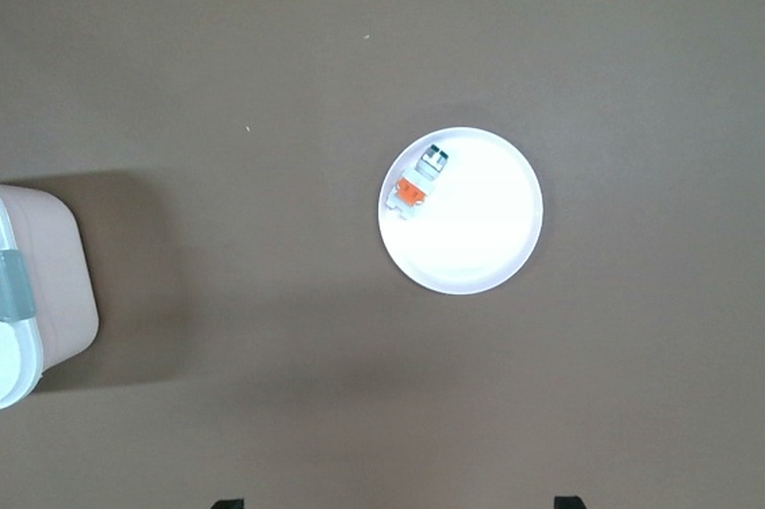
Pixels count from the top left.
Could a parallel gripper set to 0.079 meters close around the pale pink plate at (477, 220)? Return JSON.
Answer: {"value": false}
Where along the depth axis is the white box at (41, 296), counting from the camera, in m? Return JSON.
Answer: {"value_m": 0.521}
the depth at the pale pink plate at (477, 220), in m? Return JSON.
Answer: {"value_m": 0.602}
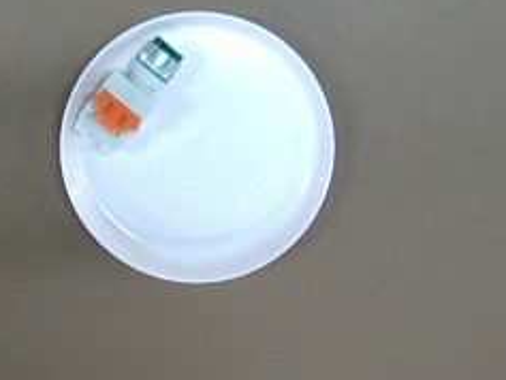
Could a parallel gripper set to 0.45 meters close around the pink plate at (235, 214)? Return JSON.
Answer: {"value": true}
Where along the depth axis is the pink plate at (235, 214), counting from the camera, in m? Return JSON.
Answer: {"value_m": 0.579}
